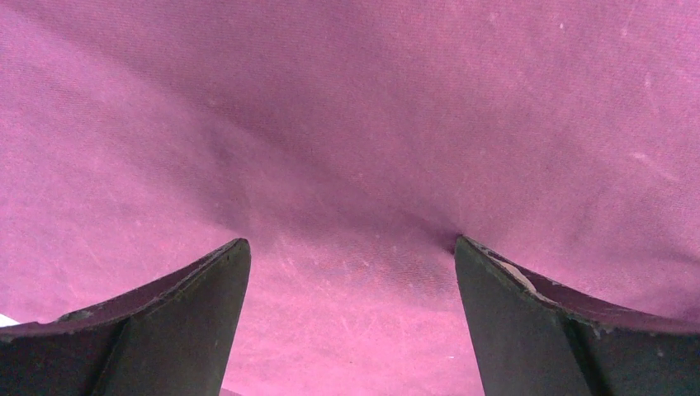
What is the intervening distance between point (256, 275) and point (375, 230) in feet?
0.229

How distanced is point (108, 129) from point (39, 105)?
25 mm

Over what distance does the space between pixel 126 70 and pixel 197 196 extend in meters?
0.054

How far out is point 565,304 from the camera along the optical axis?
3.05 inches

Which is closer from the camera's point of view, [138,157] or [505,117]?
[505,117]

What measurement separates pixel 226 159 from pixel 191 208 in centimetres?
3.5

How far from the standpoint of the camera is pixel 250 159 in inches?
5.30

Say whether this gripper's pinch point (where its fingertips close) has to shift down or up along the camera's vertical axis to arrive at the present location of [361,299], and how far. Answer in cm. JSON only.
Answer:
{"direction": "down", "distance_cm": 3.3}

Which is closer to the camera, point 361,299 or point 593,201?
point 593,201

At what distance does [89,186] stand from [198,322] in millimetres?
99

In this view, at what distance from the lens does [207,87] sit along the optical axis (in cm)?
11.8

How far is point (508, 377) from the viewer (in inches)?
3.79

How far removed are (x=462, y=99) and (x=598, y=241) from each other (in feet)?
0.271

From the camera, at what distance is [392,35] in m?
0.101

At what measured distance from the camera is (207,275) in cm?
10.4

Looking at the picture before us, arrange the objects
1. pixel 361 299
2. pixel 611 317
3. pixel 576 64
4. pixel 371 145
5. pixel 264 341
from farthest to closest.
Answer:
1. pixel 264 341
2. pixel 361 299
3. pixel 371 145
4. pixel 576 64
5. pixel 611 317

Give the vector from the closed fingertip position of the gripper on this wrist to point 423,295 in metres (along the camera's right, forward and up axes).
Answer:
(0.035, 0.023, -0.028)

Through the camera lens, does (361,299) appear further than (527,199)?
Yes

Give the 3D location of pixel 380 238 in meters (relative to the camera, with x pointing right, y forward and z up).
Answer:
(0.011, 0.152, -0.017)

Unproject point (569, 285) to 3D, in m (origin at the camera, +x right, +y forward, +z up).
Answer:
(0.093, 0.155, -0.038)

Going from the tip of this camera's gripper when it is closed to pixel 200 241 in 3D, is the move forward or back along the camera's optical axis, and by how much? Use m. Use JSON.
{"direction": "forward", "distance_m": 0.019}

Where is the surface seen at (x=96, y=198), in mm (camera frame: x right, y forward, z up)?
(-116, 158, 0)

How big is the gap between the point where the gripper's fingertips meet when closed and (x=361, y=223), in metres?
0.010

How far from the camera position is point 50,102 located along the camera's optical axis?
0.129 m

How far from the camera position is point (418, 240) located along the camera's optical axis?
15.0 cm

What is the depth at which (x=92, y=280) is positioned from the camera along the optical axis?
0.202m

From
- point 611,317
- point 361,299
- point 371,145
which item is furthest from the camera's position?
point 361,299
